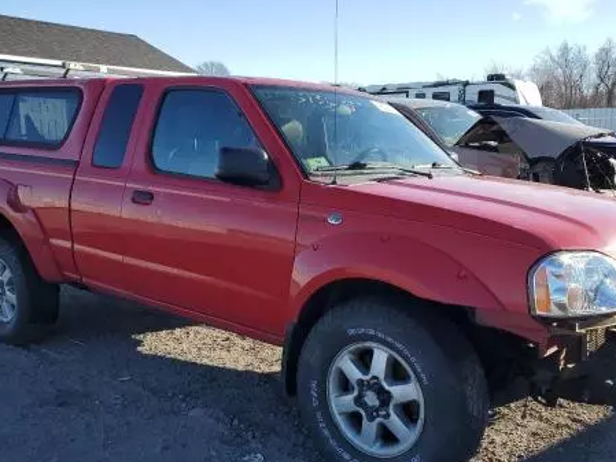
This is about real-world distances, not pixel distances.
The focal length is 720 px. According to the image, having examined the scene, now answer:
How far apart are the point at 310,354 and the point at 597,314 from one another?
1342 millimetres

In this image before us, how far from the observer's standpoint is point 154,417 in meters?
4.19

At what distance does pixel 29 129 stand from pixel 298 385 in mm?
3152

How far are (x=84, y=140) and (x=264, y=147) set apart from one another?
5.42ft

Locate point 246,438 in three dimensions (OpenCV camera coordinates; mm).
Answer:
(-340, 1141, 3922)

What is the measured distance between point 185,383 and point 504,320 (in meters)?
2.54

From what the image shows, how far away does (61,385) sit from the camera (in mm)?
4698

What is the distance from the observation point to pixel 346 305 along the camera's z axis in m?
3.46

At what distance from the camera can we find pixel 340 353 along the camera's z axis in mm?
3434

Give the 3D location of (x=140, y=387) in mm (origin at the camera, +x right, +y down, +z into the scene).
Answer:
(-1099, 1027, 4694)

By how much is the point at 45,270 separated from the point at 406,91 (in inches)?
599

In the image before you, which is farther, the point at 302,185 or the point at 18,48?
the point at 18,48

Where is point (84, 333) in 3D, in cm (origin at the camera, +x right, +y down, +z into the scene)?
(-184, 85, 591)

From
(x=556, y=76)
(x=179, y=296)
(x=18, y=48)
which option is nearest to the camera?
(x=179, y=296)

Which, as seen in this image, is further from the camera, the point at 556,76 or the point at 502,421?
the point at 556,76

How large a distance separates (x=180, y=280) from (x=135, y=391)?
898 millimetres

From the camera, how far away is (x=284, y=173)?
3.71m

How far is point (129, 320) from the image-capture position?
20.7 feet

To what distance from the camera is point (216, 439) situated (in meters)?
3.90

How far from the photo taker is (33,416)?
4.19 metres

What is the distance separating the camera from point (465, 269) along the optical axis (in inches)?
120

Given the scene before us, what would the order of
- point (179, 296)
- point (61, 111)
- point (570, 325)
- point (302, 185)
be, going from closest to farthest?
point (570, 325)
point (302, 185)
point (179, 296)
point (61, 111)

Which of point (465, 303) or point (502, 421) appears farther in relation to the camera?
point (502, 421)
